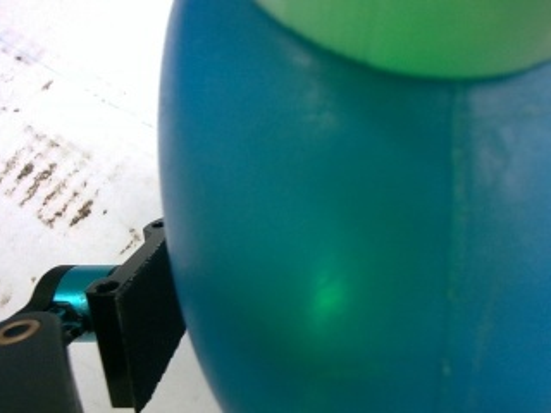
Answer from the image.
Find the distance between pixel [37, 100] and the camera. (in cm) Round it.
Answer:
25 centimetres.
Please tell me the depth of pixel [11, 308] as seen from the camera. (in cm) Round it.
Answer:
20 centimetres.
So which is further, pixel [55, 167] or pixel [85, 18]?
Answer:
Pixel [85, 18].
whether pixel [133, 47] is farther from the viewer than pixel [55, 231]
Answer:
Yes.
